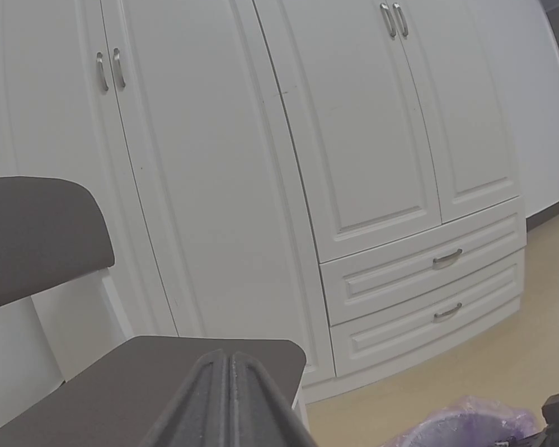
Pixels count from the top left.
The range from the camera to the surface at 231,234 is 703 millimetres.
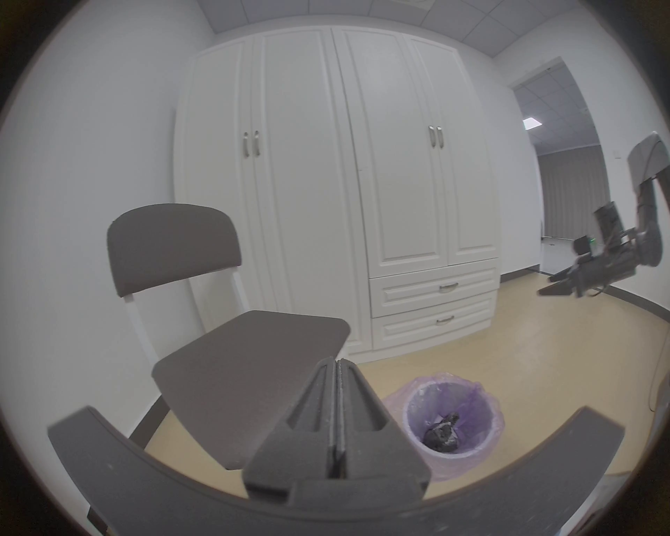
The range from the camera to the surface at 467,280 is 788 millimetres.
